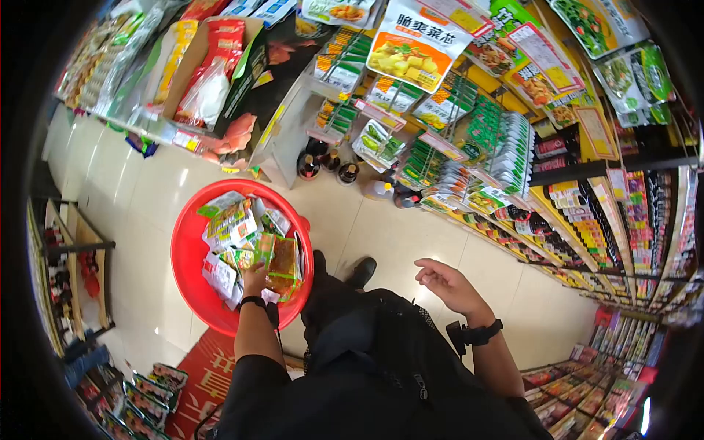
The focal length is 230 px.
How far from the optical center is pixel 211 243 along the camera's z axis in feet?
2.18

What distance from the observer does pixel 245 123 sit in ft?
1.36

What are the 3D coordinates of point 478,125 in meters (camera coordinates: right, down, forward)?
(0.264, -0.235, 0.471)

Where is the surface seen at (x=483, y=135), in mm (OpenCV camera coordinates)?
(280, -213, 480)

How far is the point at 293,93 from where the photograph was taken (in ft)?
1.47

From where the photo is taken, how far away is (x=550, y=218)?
2.236 feet

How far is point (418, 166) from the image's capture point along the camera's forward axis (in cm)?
67.7

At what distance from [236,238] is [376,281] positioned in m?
0.85

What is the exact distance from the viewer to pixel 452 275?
39.0 cm

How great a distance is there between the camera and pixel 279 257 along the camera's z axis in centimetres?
73.6

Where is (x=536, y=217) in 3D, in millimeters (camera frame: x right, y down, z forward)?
(820, -22, 891)

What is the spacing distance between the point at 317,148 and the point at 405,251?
2.652ft

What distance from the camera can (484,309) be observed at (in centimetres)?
35.2

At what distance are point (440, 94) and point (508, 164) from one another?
0.25 meters

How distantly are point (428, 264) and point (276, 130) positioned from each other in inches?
16.96

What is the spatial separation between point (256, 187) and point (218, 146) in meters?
0.21

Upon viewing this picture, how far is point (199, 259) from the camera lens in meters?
0.66
